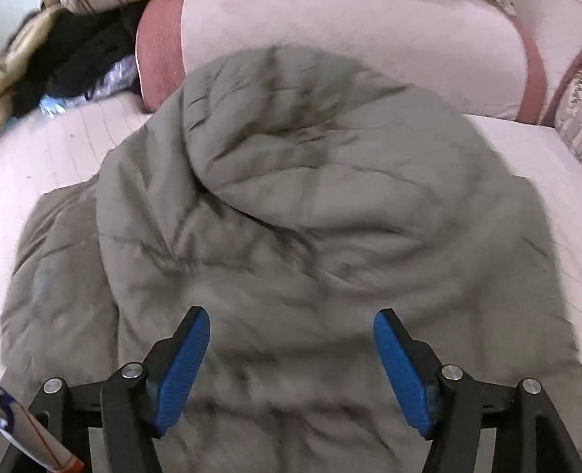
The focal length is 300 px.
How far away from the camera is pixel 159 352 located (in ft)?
0.251

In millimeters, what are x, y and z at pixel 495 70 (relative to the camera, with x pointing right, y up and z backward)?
(380, 307, -384)

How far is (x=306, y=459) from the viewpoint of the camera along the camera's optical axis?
14.7 cm

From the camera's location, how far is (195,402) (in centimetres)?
16.0

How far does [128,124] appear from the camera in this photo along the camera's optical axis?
1.291 feet

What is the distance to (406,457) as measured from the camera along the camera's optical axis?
0.139 metres

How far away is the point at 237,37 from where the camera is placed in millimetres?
357

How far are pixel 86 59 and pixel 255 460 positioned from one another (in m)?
0.656

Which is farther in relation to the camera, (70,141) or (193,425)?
(70,141)

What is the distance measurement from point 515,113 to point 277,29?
1.623 ft

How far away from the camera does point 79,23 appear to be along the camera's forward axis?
35.7 cm

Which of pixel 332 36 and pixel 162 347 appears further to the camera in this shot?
pixel 332 36

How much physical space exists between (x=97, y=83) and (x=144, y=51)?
0.119 m

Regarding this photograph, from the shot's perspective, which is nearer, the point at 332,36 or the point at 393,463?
the point at 393,463

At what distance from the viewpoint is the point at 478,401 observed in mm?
54

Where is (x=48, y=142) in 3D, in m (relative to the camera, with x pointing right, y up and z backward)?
(-0.410, 0.158, -0.354)

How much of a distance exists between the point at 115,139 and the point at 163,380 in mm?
422

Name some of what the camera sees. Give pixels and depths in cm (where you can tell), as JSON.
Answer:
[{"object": "pink bolster", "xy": [344, 37], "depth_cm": 36.5}, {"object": "grey-olive padded jacket", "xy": [296, 210]}]
